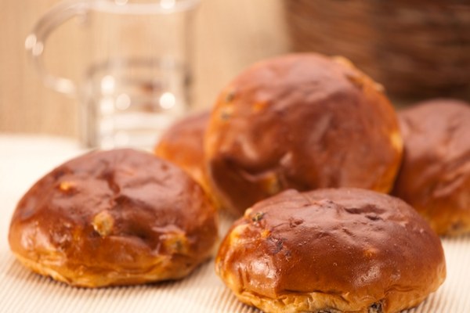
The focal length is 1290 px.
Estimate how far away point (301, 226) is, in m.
0.55
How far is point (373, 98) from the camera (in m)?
0.65
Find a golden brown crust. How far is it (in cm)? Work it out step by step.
Position in the image: (113, 221)
Edge pixels: (10, 226), (215, 217)
Size in pixels = √((215 - 10)² + (226 - 217)²) = 205 px
True size ≈ 9.3 cm
Distance from the camera = focal length × true size / size in pixels = 1290 × 9.3 / 205 = 58.5 cm
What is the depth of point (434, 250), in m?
0.56
